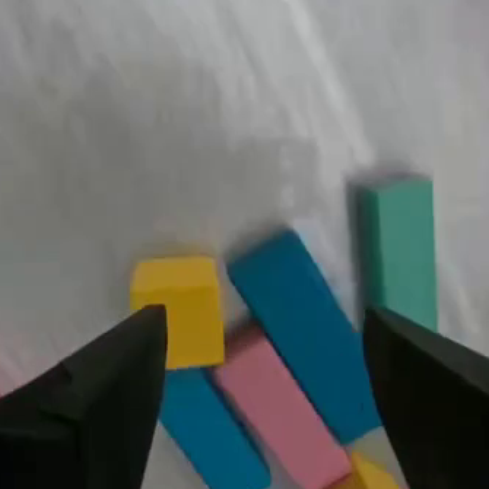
1. Estimate the blue block seen at (276,276)'s real width, not how big it looks in the image. In mm, please.
About 30 mm
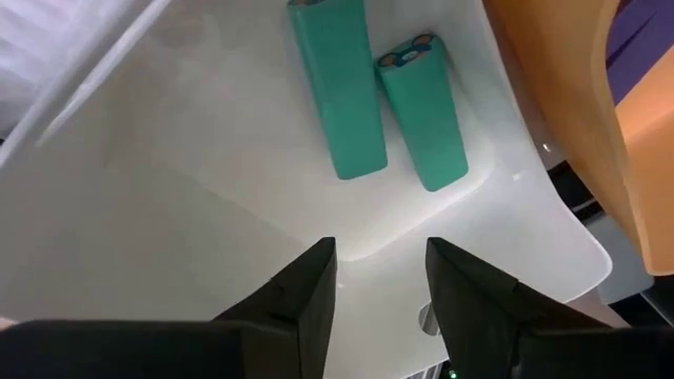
2. Estimate the green block seen at (413,66)'s real width, not how big it looks in the image. In mm, please.
About 25 mm
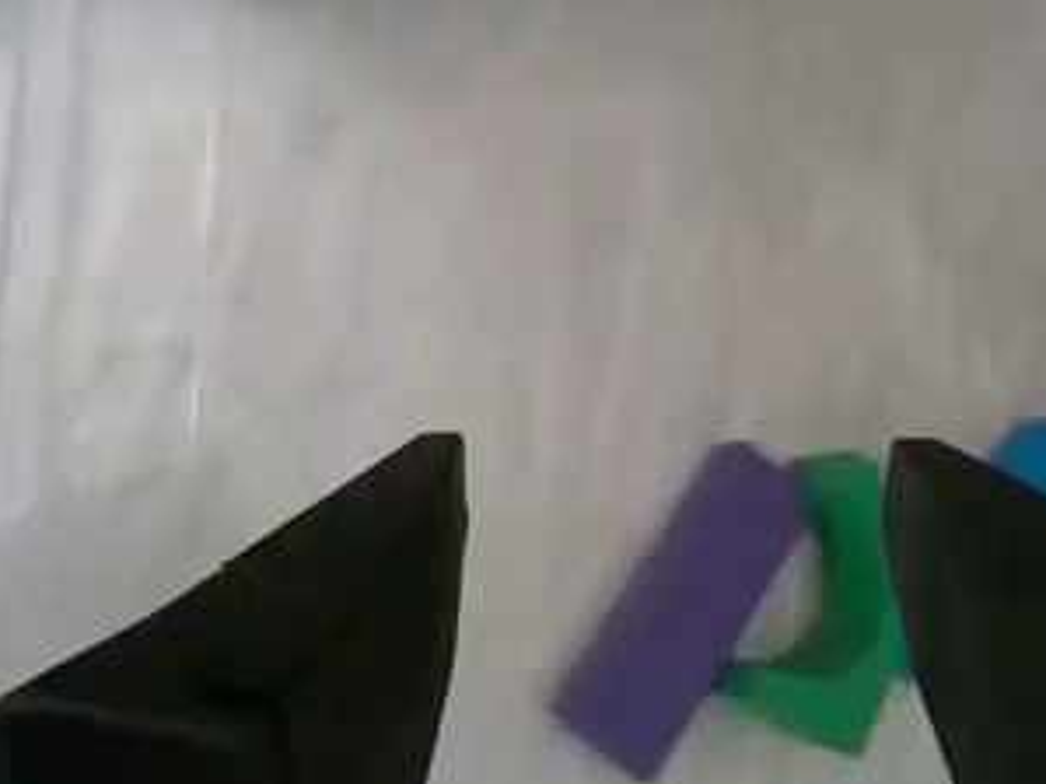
3. Estimate the purple block seen at (638,680)'s real width, not how big it looks in the image. In mm, please.
About 26 mm
